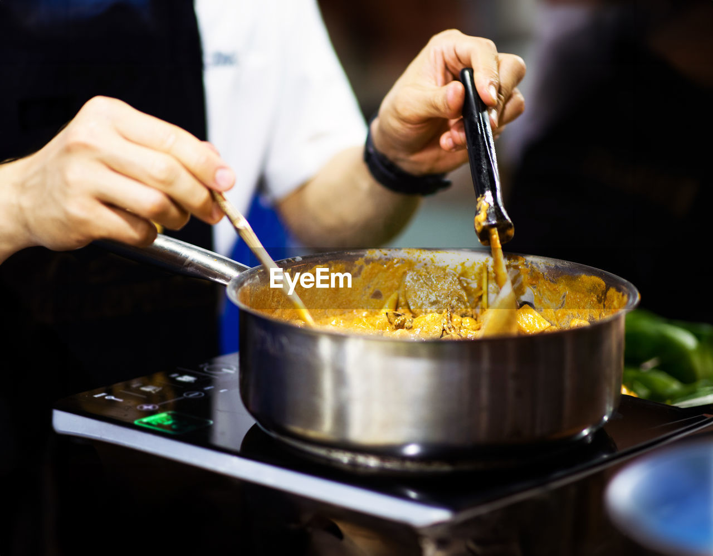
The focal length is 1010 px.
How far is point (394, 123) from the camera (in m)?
0.871
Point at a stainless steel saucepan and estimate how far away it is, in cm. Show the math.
Location: (414, 370)
Edge pixels: (121, 249), (616, 395)
Size in pixels = √((616 - 121)² + (395 - 249)²) = 516 px
Physical size ≈ 28.7 cm
Depth = focal length × physical size / size in pixels = 1010 × 28.7 / 516 = 56.2 cm
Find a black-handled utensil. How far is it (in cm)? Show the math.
Location: (483, 166)
Edge pixels: (466, 68), (501, 242)
Size in pixels = √((501 - 466)² + (242 - 68)²) = 177 px
Physical size ≈ 12.2 cm
Depth = focal length × physical size / size in pixels = 1010 × 12.2 / 177 = 69.6 cm
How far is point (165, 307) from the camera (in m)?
1.046
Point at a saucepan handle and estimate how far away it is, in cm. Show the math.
Location: (180, 258)
Edge pixels: (94, 242), (247, 269)
Size in pixels = √((247 - 94)² + (269 - 242)²) = 155 px
Physical size ≈ 10.8 cm
Depth = focal length × physical size / size in pixels = 1010 × 10.8 / 155 = 70.4 cm
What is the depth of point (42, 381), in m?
0.932
